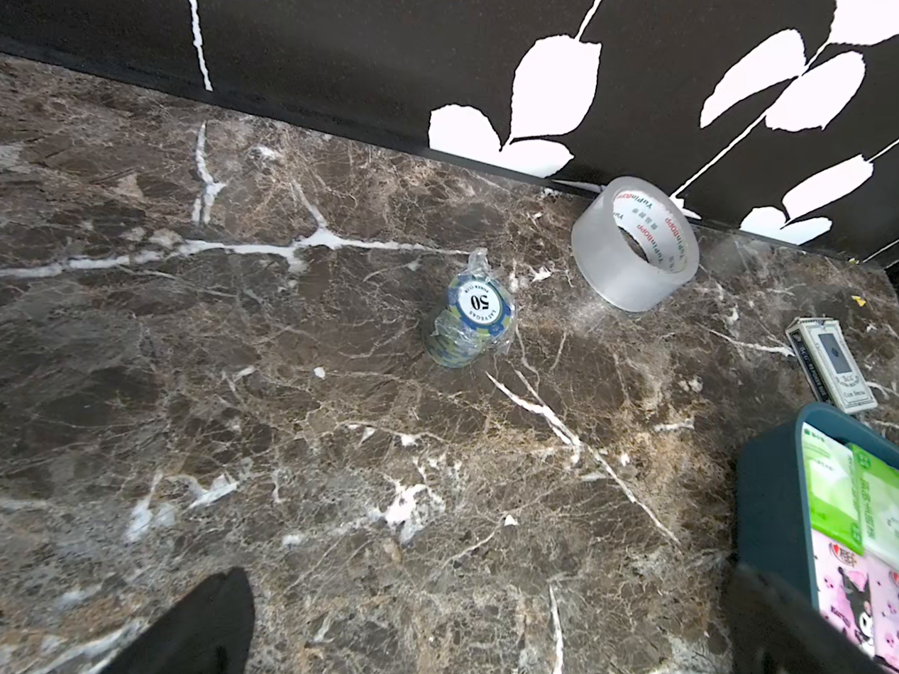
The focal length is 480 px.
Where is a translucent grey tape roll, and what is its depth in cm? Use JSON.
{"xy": [632, 208], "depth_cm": 42.5}
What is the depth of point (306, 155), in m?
0.325
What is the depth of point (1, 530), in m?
0.187
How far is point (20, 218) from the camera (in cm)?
23.4
